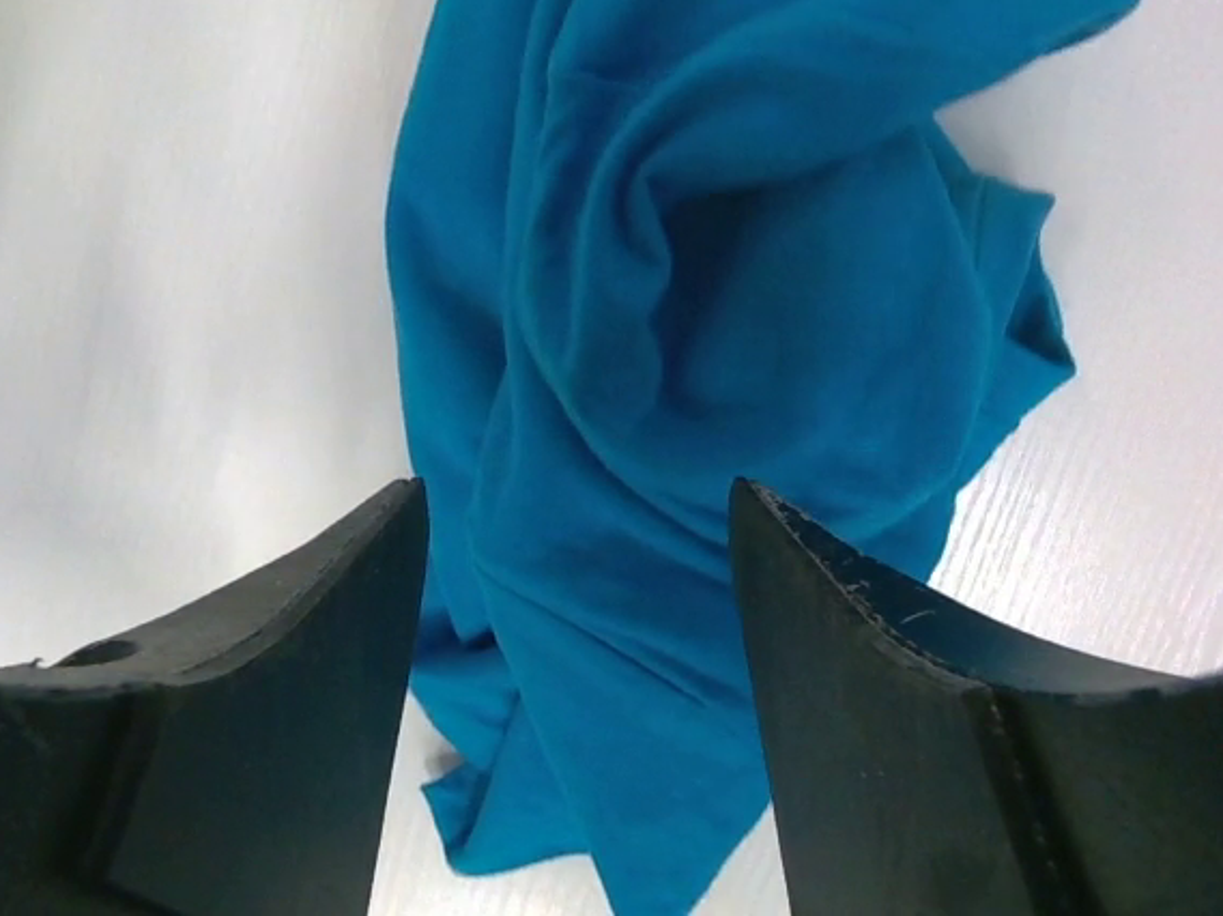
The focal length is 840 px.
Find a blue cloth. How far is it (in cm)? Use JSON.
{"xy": [744, 293], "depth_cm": 16.2}
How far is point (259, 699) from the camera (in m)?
0.074
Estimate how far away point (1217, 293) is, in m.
0.207
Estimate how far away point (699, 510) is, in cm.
16.9
